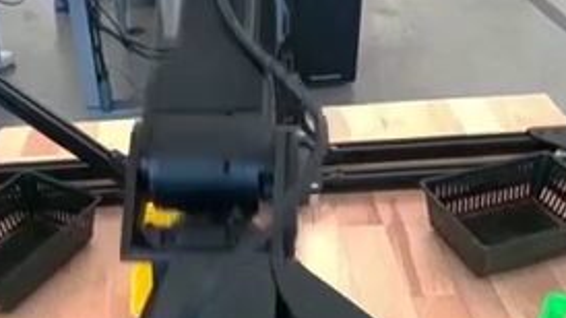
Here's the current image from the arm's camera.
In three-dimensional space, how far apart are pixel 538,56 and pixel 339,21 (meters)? The distance is about 0.90 m.
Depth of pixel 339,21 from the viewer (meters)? It's about 2.67 m away.
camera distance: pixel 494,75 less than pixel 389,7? Yes.
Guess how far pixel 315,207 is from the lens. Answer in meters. About 0.76 m.
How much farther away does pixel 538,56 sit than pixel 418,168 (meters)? Pixel 538,56 is 2.17 m farther back.
